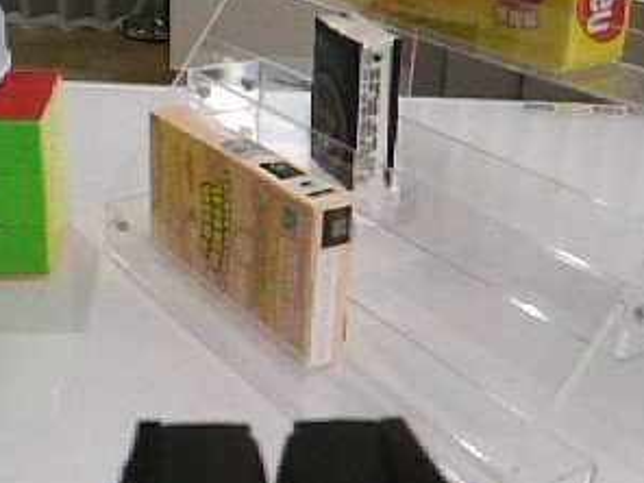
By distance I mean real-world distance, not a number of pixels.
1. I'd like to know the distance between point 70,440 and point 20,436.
roughly 2.1 centimeters
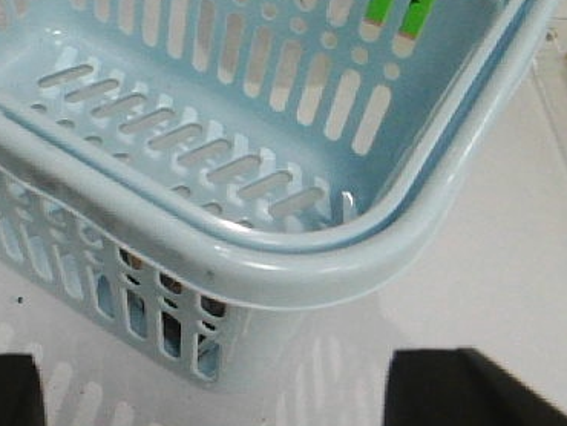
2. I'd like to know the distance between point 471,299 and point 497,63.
roughly 19.7 centimeters
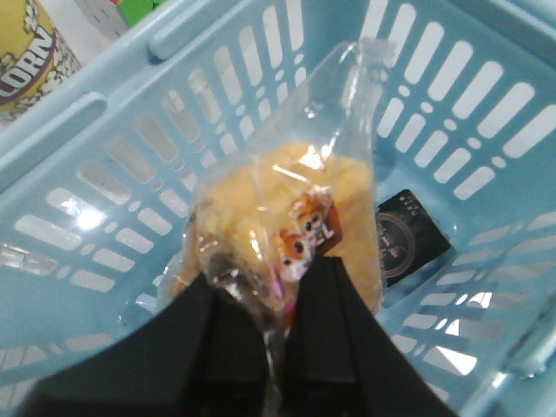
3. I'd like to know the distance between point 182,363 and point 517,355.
roughly 13.6 centimeters
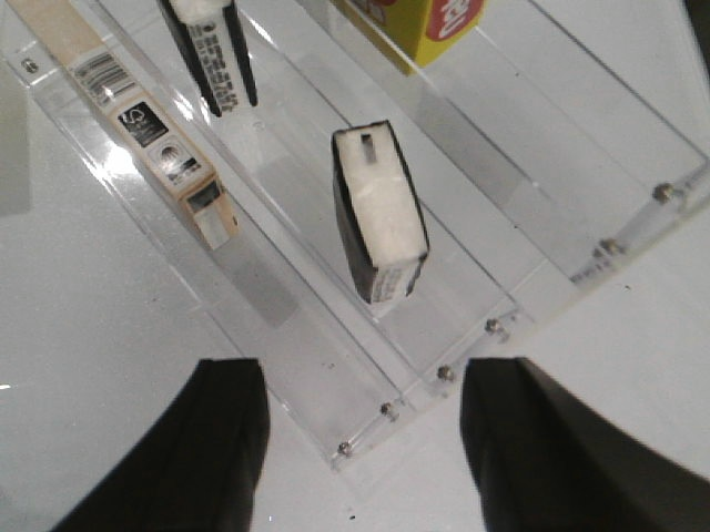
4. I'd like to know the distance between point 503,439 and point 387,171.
roughly 12.3 centimeters
